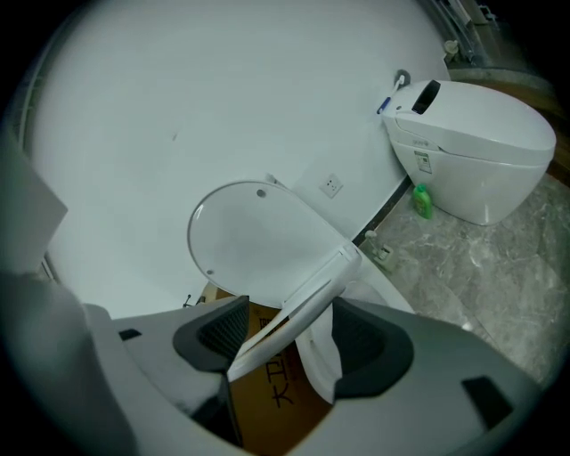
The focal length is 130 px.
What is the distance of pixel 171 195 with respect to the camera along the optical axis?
41.5 centimetres

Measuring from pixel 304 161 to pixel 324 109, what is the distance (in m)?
0.223

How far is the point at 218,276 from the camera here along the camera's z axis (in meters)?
0.365

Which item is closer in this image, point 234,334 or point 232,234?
point 234,334

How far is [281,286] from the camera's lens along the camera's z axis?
1.379 ft

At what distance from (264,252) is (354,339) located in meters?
0.305

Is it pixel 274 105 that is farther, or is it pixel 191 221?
pixel 274 105

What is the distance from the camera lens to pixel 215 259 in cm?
33.8

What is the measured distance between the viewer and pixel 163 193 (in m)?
0.402

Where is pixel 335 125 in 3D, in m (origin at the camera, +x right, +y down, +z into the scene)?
(0.190, -0.413, 0.432)

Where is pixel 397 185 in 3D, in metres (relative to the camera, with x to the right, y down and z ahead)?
(0.657, -0.265, 0.644)

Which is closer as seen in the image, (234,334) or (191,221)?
(234,334)

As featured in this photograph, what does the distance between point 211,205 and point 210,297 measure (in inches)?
17.70

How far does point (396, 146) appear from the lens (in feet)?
1.441

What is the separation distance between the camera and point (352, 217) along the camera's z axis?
2.193ft

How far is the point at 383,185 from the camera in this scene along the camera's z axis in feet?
2.042

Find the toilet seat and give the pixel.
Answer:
[303, 298]

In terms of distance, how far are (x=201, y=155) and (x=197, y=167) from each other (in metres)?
0.047
